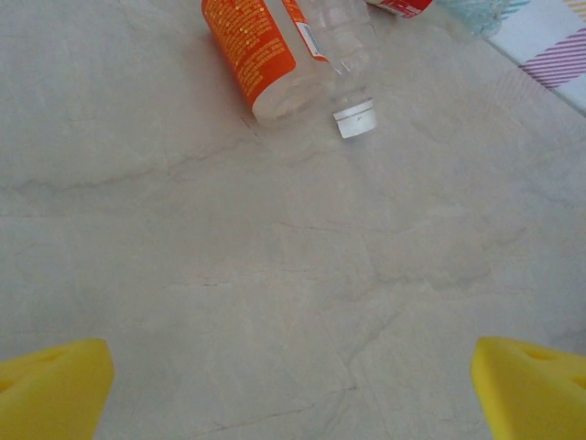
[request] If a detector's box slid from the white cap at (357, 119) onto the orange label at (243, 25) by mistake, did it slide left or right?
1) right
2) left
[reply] 2)
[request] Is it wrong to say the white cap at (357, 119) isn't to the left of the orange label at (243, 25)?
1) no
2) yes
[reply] 1)
